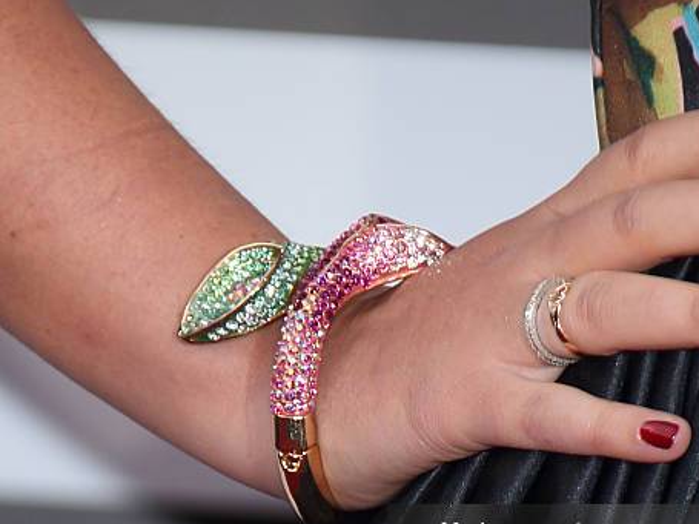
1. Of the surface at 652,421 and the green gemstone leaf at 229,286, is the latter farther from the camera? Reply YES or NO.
YES
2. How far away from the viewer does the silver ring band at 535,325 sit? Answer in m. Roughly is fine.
Looks like 0.53 metres.
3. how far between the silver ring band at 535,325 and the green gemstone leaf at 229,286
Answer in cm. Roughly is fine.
The distance is about 10 centimetres.
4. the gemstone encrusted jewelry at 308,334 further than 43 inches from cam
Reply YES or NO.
NO
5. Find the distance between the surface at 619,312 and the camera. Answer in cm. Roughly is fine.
It's roughly 52 centimetres from the lens.
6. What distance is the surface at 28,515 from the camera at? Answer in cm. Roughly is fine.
The depth is 73 centimetres.
